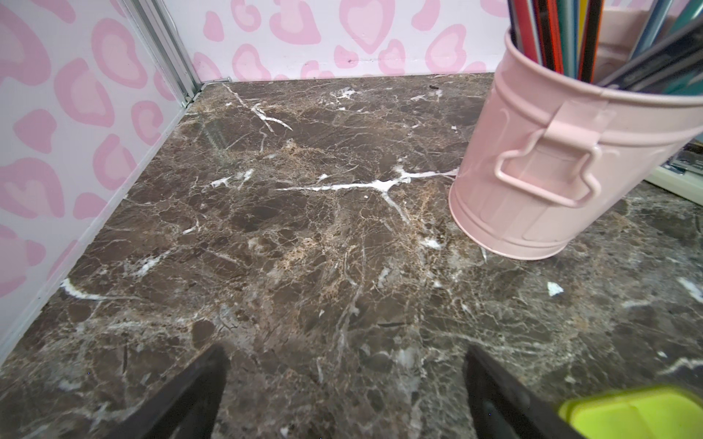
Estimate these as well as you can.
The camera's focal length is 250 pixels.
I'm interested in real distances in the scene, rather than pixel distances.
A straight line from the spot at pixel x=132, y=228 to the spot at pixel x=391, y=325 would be 23.5 cm long.
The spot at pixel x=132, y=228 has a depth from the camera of 22.0 cm.
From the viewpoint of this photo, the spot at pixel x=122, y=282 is 19.1 cm away.
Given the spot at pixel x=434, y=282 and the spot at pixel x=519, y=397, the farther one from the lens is the spot at pixel x=434, y=282.
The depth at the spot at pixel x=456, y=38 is 34.2 cm.
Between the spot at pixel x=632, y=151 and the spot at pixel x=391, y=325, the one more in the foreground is the spot at pixel x=632, y=151.
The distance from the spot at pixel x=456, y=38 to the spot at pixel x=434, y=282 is 33.7 cm.
